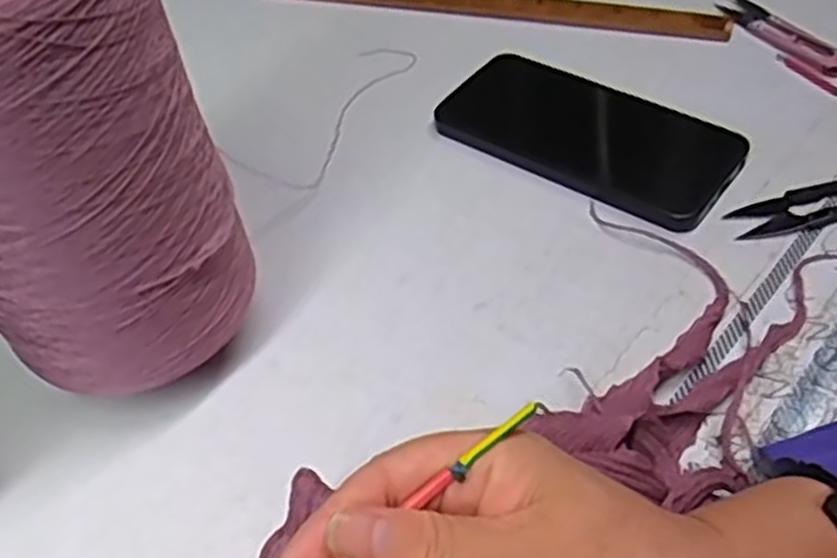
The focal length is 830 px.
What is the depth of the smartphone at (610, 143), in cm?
45.9
